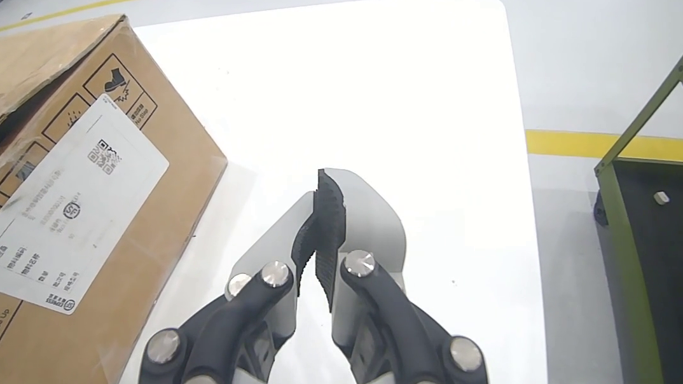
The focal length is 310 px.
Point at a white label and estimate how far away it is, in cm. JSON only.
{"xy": [42, 250], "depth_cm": 17.9}
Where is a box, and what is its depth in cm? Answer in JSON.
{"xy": [70, 171], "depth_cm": 18.8}
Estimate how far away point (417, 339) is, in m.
0.07
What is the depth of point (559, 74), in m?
1.08
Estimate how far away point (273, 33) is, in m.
0.46
